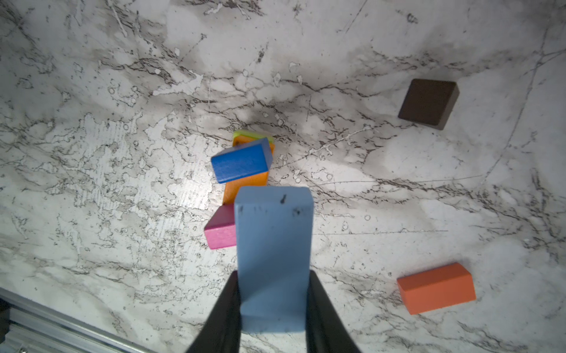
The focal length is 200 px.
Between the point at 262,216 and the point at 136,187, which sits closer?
the point at 262,216

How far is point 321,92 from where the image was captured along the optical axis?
0.538 ft

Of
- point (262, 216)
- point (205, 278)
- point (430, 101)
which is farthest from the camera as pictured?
point (205, 278)

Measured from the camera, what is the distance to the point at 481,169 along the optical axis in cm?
17.0

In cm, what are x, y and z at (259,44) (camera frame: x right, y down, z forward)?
(-1.2, -9.4, 15.9)

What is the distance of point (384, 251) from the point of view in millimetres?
197

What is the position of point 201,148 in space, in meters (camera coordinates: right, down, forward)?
(-0.068, -0.019, 0.184)

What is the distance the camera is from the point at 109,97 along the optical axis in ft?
0.59

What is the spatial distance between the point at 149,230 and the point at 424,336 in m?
0.32

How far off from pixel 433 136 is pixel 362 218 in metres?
0.09

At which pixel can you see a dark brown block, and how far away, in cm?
(429, 102), 14.8 cm

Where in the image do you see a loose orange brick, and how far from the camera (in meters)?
(436, 287), 0.186 meters

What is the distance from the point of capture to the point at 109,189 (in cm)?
20.3

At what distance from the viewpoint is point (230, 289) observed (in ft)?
0.26

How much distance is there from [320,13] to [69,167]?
27.1cm

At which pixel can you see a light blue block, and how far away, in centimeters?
[273,244], 7.5 centimeters

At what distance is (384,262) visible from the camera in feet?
0.66

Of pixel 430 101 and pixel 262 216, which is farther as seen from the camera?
pixel 430 101

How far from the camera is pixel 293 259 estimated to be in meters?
0.08

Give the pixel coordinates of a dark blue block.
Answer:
(242,160)

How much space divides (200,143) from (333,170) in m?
0.12
